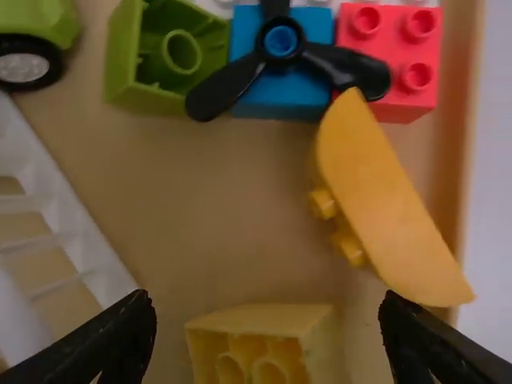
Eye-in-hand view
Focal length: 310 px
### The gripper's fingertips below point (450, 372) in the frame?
No.

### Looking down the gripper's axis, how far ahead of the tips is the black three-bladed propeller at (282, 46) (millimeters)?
Approximately 32 millimeters.

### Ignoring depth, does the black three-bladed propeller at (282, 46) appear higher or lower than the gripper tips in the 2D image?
Higher.

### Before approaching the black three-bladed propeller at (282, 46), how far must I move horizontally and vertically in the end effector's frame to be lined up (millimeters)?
Right 5 millimeters and up 72 millimeters.

